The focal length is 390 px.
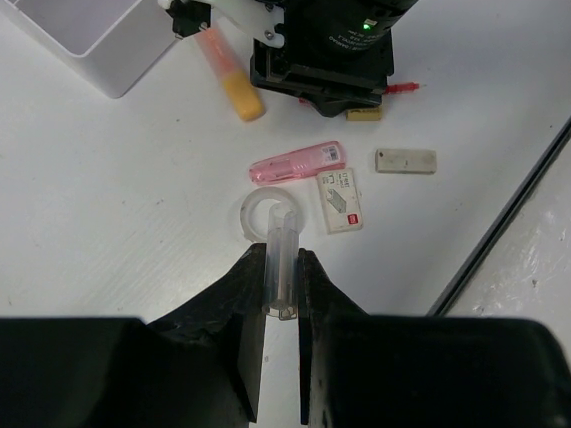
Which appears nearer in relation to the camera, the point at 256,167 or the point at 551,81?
the point at 256,167

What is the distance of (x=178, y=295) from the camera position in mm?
329

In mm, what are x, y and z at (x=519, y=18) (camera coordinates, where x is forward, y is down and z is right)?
(393, -202, 242)

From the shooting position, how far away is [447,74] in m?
0.377

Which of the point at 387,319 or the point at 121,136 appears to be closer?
the point at 387,319

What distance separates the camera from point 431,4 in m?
0.391

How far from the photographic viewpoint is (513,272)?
0.341 meters

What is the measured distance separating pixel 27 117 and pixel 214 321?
1.200 ft

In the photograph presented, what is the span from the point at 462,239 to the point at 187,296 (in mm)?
245

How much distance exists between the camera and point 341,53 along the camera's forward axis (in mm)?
246

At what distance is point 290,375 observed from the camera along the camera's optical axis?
12.61 inches

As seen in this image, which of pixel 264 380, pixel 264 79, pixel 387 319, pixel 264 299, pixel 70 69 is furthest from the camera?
pixel 70 69

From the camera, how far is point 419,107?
0.369 meters

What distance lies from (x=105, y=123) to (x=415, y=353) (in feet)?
1.239

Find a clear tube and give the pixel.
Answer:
(281, 237)

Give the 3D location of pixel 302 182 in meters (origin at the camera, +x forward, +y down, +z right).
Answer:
(0.351, -0.028, 0.015)

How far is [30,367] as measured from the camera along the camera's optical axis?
32 mm

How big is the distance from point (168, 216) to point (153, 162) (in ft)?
0.167
